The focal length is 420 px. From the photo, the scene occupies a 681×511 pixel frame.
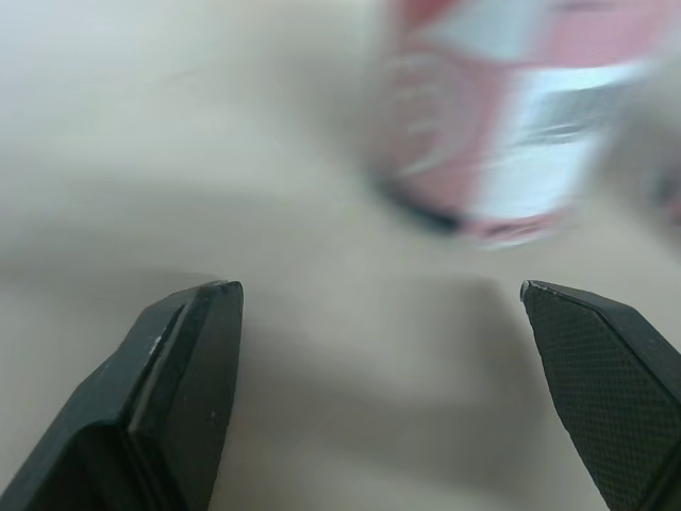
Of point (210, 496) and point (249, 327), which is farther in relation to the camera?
point (249, 327)

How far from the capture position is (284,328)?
0.327 feet

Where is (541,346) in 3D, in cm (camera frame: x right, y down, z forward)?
(4.4, 2.0, 9.2)

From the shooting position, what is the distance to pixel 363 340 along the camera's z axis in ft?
0.33

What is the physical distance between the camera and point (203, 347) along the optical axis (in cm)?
7.2

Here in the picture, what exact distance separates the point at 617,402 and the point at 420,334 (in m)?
0.04

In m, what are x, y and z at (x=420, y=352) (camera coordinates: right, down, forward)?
(0.019, 0.023, 0.098)

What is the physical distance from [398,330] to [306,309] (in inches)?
0.90

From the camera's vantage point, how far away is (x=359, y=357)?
0.318ft

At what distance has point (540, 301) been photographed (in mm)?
92

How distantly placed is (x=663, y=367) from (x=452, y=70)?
0.214 feet

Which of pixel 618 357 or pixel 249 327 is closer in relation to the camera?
pixel 618 357

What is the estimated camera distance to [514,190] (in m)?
0.10

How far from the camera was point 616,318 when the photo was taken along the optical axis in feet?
0.23

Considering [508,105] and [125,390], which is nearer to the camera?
[125,390]

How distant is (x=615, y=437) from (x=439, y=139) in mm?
68

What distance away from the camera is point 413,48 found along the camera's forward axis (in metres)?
0.09

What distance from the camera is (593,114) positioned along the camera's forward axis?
0.09 metres

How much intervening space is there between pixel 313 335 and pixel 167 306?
37 millimetres

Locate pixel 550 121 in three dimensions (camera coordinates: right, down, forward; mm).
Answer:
(44, -28, 88)

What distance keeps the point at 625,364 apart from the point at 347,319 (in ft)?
0.19
